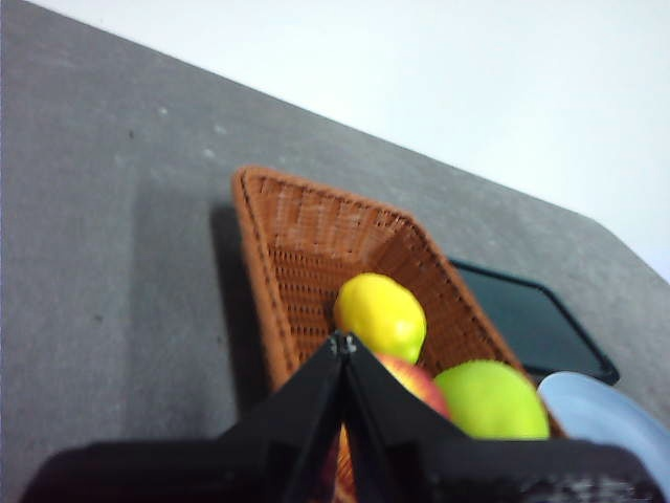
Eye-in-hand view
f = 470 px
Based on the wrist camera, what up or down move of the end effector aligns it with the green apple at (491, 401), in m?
down: 0.101
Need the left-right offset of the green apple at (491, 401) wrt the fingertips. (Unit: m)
right: 0.084
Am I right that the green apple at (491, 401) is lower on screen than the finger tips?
yes
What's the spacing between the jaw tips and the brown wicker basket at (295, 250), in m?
0.298
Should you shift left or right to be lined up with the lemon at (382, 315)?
right
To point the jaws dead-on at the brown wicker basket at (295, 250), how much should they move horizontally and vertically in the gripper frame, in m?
left: 0.042, down: 0.076
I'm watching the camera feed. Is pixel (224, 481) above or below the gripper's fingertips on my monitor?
below
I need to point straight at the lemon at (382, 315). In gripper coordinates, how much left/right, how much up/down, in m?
right: 0.027, down: 0.080
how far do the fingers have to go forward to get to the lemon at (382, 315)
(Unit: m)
0.169
